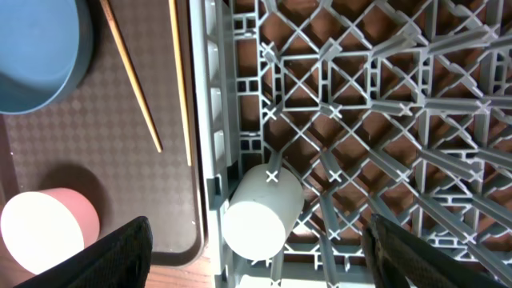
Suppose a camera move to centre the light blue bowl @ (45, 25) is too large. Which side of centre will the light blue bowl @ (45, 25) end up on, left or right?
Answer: right
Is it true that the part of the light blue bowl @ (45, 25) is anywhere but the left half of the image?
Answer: no
